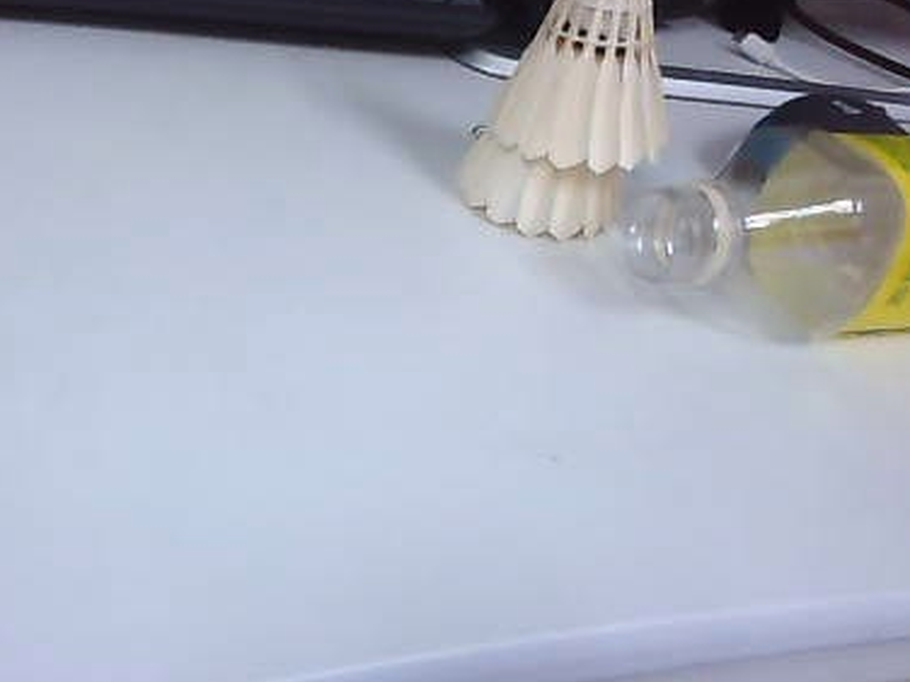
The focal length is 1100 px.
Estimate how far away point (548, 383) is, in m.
0.310
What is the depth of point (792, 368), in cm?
34.4
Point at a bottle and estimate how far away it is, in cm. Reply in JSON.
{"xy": [826, 235], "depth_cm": 33.4}
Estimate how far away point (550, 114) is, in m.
0.364
